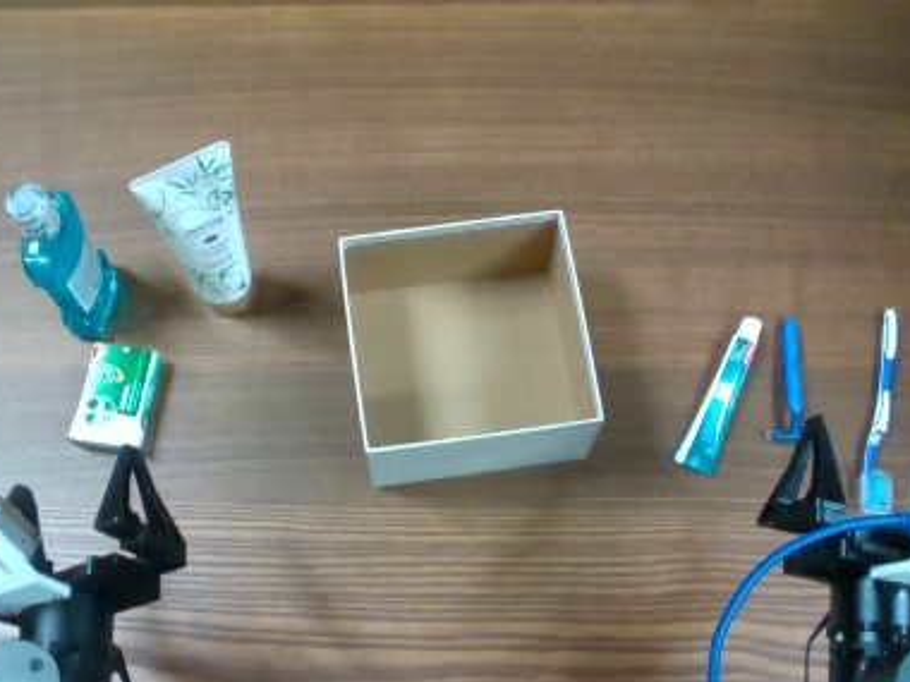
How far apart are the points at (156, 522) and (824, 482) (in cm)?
43.0
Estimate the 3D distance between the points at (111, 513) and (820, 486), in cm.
43.9
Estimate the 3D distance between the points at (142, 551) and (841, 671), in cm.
44.4
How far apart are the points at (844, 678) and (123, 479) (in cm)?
47.0
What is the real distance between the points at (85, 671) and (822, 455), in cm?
47.9
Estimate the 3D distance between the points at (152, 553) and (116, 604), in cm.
4.6
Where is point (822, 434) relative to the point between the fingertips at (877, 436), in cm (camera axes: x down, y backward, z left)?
-0.2, 3.1, 4.8
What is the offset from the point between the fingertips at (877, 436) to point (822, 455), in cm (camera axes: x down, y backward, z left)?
1.2, 4.3, 5.3
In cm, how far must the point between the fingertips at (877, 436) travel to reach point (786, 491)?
7.8
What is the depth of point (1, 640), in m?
0.60
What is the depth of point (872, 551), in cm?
67.1
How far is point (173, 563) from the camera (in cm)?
71.9
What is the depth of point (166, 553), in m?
0.70
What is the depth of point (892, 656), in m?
0.61
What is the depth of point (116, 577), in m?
0.68
